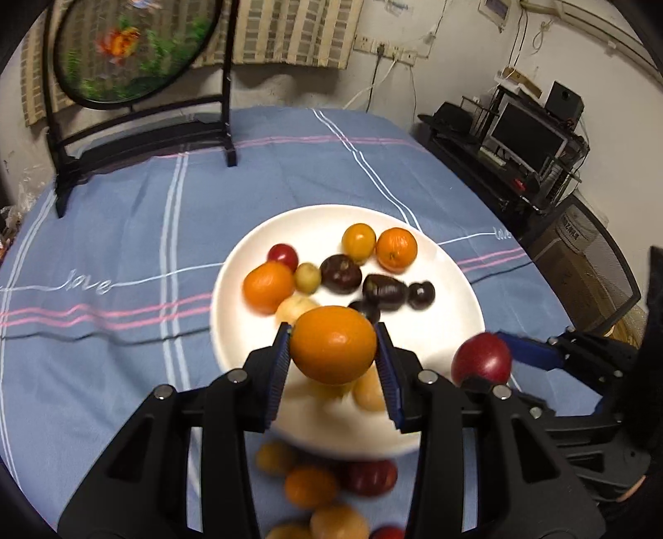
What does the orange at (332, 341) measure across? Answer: 1.5 inches
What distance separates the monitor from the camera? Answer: 36.4 inches
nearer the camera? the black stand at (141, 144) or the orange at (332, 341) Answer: the orange
